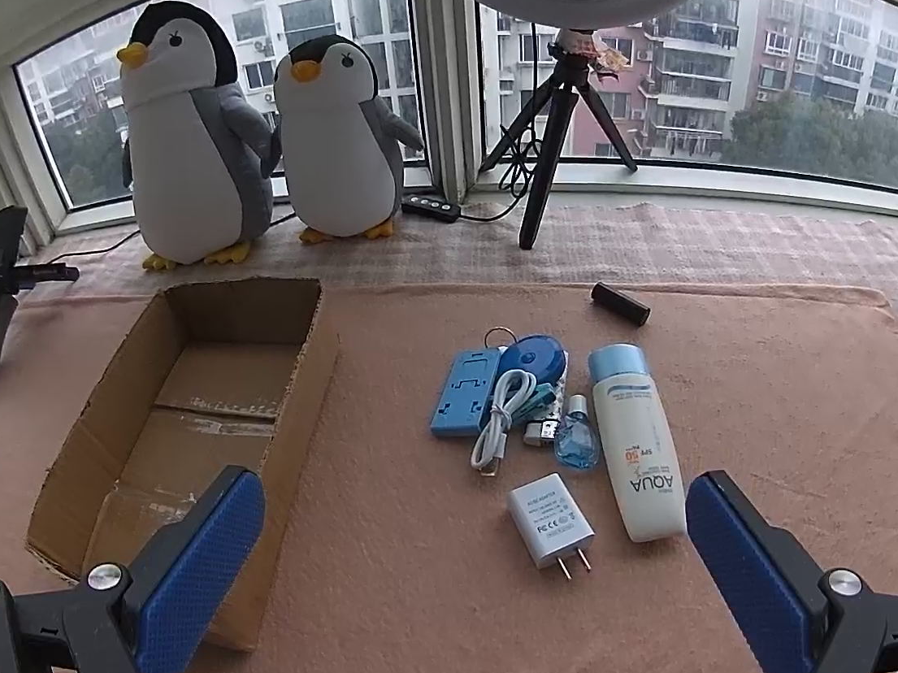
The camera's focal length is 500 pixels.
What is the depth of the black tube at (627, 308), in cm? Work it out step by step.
Real size ≈ 5.5 cm
Edges: (591, 289), (648, 319)
Apparent size = sqrt((648 - 591)^2 + (319 - 289)^2) = 64 px
Distance from the camera = focal length * real size / apparent size = 500 * 5.5 / 64 = 43.0 cm
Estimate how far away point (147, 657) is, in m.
0.052
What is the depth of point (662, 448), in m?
0.290
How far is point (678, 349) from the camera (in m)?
0.381
